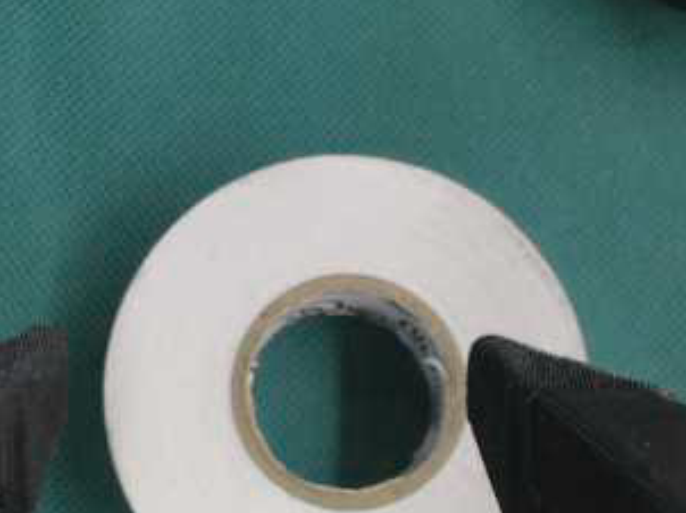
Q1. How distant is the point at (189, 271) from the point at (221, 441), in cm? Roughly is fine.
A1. 3 centimeters

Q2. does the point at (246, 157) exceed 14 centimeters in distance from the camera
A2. Yes

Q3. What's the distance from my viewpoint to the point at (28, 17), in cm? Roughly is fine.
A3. 25 centimeters

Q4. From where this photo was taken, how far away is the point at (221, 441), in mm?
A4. 218 millimeters

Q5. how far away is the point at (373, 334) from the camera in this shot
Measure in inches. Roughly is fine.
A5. 10 inches

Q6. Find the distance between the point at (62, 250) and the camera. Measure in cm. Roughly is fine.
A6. 24 centimeters

